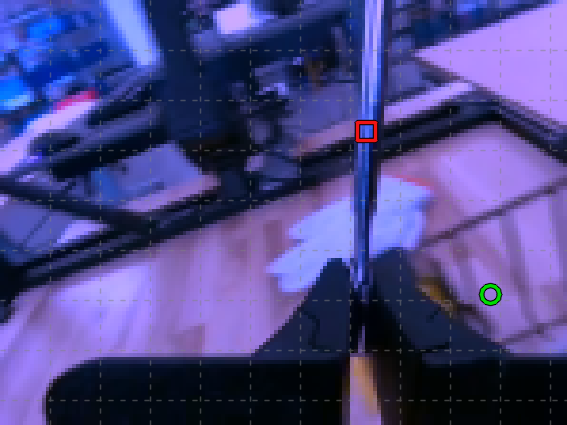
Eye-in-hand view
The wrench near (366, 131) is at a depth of 81 mm.
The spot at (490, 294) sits 279 mm from the camera.
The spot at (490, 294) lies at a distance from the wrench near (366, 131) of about 257 mm.
